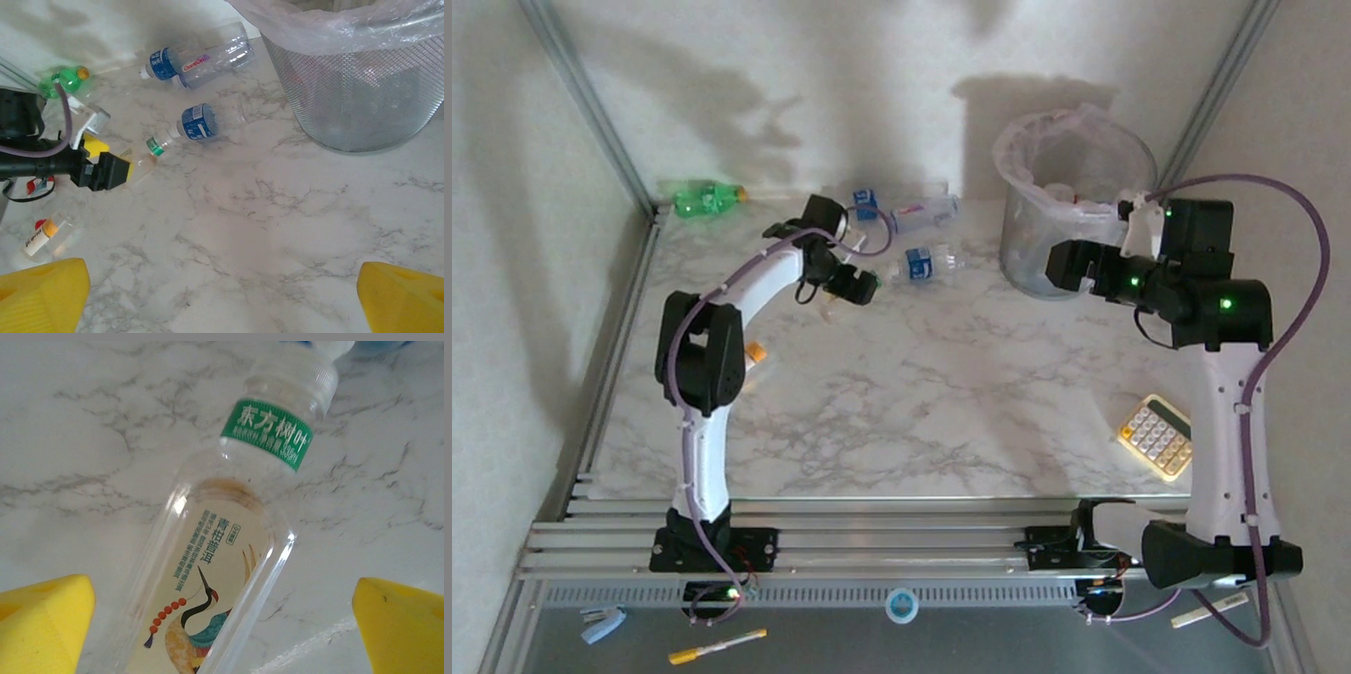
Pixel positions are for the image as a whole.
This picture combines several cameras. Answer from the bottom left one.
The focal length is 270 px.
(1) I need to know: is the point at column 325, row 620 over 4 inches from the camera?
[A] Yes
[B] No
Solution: A
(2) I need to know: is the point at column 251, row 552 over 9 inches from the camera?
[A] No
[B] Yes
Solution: A
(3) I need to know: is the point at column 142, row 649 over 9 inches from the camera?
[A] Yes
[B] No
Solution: B
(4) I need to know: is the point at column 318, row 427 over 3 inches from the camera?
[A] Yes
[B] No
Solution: A
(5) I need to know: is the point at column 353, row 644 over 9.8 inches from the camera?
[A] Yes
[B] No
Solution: B
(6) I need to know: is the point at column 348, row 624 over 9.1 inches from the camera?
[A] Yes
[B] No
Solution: B
